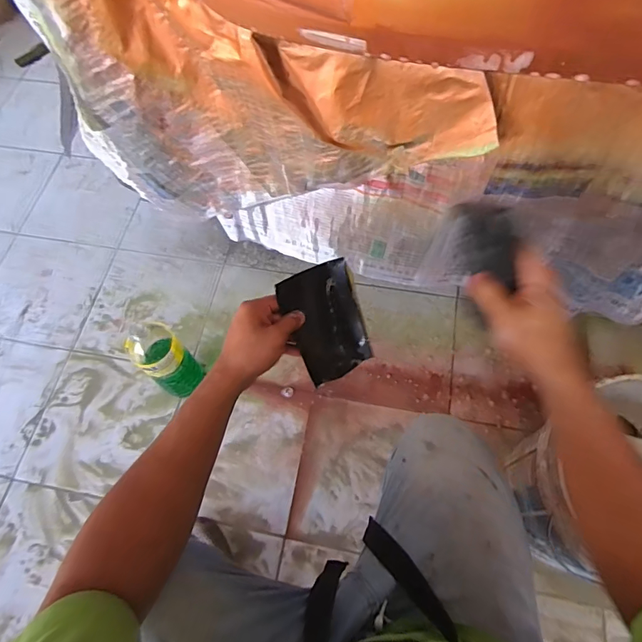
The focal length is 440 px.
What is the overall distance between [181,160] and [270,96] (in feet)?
0.61

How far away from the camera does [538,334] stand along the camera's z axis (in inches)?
16.11

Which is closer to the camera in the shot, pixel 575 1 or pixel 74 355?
pixel 575 1

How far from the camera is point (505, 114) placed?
1.464ft

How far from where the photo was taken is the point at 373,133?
1.590 feet

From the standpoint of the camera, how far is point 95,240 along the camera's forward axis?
1.25 m

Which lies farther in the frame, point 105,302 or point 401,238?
point 105,302

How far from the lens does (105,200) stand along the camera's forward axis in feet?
4.26

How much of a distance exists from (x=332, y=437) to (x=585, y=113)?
2.446 feet

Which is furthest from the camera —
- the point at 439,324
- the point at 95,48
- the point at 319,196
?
the point at 439,324

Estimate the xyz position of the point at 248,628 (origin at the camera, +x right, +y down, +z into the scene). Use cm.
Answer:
(-7.8, 32.9, 47.6)

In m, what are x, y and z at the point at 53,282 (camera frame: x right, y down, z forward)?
(-0.723, -0.105, 1.198)

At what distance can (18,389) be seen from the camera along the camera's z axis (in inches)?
42.15

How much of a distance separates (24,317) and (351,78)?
1.09 metres

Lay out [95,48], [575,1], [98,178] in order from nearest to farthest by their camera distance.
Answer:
[575,1], [95,48], [98,178]

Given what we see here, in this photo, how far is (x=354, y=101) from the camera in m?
0.46

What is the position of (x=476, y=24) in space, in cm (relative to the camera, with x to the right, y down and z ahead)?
(11.8, -22.6, 33.8)

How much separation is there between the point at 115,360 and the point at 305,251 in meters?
0.64

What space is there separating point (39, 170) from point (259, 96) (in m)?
1.23

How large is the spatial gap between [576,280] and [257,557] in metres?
0.77

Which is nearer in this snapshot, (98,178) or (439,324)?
(439,324)

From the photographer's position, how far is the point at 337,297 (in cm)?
58.0

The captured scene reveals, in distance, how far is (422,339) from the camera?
1.07 meters
